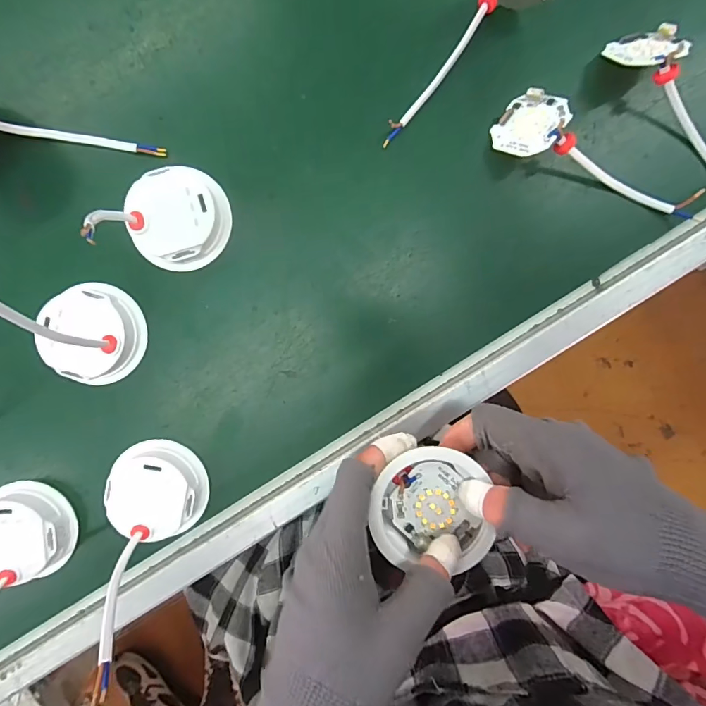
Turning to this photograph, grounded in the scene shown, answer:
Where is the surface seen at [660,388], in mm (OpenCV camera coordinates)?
(796, 90, 1138)

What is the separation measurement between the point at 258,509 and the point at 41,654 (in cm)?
19.9

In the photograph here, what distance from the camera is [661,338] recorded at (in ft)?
3.58

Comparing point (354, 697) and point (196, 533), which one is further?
point (196, 533)

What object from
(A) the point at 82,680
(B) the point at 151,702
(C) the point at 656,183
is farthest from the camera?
(B) the point at 151,702

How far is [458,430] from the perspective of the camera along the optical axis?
25.9 cm

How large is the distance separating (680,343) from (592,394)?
0.774 ft

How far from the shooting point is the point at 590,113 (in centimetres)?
31.7

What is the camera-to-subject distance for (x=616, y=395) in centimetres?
114.6

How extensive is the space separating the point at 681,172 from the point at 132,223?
397mm

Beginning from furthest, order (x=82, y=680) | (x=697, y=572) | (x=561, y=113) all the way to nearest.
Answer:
(x=82, y=680) → (x=561, y=113) → (x=697, y=572)

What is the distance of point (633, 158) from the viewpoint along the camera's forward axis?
318 mm

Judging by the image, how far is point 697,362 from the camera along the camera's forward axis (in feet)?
3.60

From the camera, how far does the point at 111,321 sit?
0.965ft

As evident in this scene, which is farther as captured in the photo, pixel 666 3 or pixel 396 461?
pixel 666 3

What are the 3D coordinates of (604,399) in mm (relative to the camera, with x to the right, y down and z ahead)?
(655, 120, 1145)

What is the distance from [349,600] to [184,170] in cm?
28.3

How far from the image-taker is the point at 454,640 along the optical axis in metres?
0.29

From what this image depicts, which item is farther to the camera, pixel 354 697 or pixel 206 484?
pixel 206 484

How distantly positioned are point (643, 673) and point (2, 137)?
534 millimetres

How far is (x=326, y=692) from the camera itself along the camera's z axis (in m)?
0.20

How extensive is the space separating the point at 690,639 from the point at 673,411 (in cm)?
106.1

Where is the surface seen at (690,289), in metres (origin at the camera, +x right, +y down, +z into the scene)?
(0.796, -0.153, 1.029)
